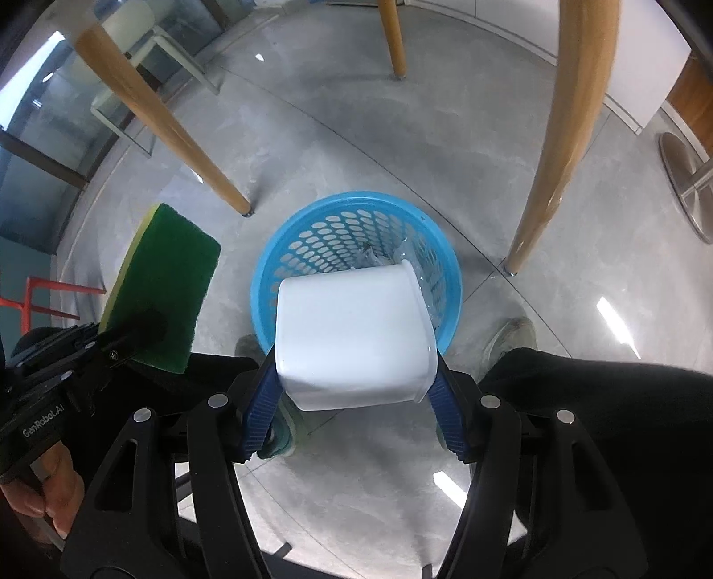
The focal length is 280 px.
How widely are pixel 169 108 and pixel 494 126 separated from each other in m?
1.615

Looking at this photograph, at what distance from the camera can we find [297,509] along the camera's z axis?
0.518m

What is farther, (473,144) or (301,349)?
(473,144)

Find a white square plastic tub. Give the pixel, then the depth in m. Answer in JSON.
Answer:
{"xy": [352, 339], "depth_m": 0.098}

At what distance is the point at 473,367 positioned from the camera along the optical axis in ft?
1.657

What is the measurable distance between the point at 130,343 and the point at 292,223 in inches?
11.60

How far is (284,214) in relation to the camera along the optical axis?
26.70 inches

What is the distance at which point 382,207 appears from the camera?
0.357 metres

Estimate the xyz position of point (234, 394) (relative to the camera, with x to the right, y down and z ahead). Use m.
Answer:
(-0.039, 0.036, 0.077)

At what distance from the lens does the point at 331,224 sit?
0.407m

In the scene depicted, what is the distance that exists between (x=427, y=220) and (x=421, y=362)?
0.852 feet

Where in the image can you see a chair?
[142, 54]

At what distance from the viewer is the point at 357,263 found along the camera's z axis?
553 mm

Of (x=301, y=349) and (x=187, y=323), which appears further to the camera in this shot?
(x=187, y=323)

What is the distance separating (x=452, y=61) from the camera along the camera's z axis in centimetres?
66.3

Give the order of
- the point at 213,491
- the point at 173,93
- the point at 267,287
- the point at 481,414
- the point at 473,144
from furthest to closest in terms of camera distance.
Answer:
the point at 173,93, the point at 473,144, the point at 267,287, the point at 481,414, the point at 213,491

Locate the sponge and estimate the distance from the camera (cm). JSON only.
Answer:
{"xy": [165, 285], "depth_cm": 12.4}

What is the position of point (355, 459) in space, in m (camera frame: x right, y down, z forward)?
(0.001, 0.396, 0.519)

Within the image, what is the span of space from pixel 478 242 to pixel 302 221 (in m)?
0.385

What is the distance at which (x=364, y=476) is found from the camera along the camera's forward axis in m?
0.506

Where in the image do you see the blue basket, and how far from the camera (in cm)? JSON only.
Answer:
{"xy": [308, 232], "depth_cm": 39.9}
